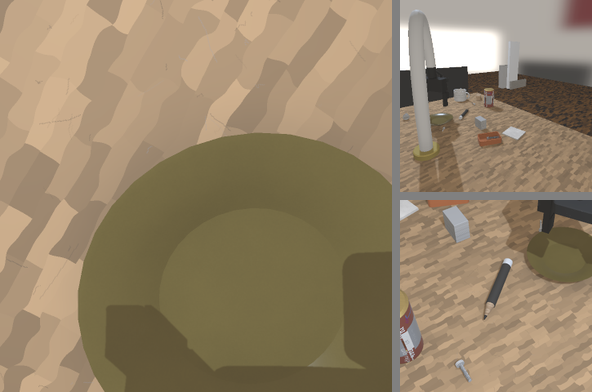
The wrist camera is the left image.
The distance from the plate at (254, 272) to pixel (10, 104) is 12 centimeters.
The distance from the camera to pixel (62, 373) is 21 centimeters.
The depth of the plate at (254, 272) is 20 centimeters.
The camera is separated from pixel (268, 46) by 19 centimeters.
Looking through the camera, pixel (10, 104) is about 19 centimeters away.
